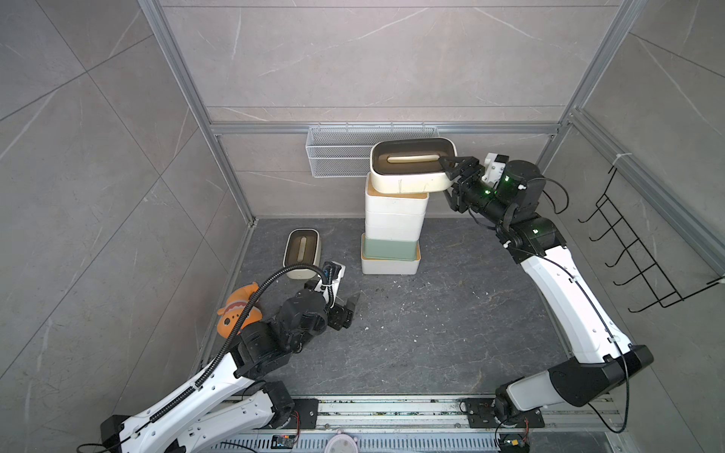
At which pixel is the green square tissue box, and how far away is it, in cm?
(404, 250), 92.7 cm
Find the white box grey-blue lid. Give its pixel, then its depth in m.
(378, 225), 0.848 m
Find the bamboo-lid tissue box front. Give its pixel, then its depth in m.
(406, 226), 0.840 m
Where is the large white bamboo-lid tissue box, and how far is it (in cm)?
(369, 265), 99.6 cm
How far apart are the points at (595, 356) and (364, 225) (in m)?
0.622
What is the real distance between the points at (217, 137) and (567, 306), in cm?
108.7
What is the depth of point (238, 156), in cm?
104.5
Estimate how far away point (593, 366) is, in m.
0.404
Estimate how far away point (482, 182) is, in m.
0.572
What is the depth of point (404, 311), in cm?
94.8
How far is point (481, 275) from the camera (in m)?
1.045
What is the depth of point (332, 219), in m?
1.236
